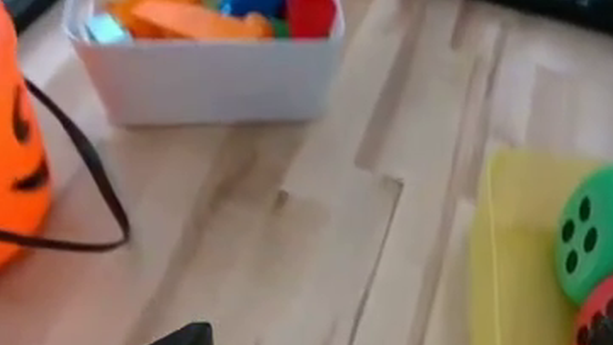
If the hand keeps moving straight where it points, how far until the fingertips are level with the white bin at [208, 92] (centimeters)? 33.3 centimetres
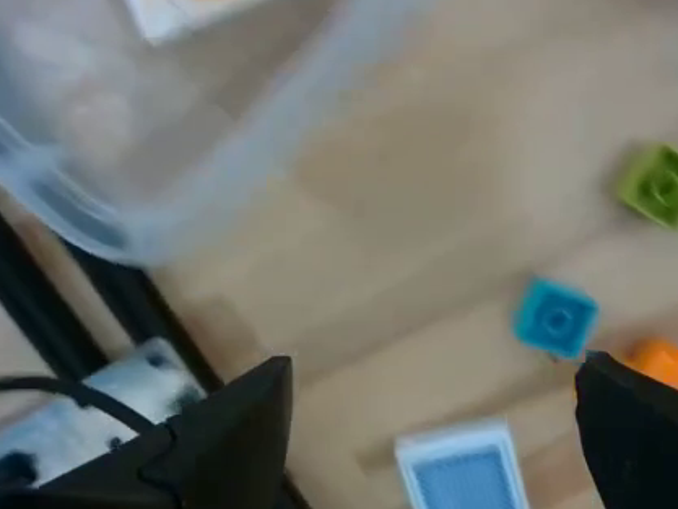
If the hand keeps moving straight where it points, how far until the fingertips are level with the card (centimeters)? 15.1 centimetres
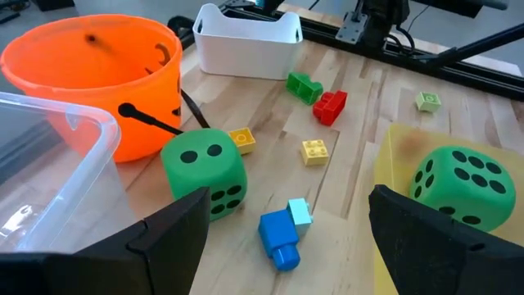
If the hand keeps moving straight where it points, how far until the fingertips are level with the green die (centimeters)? 14.2 centimetres
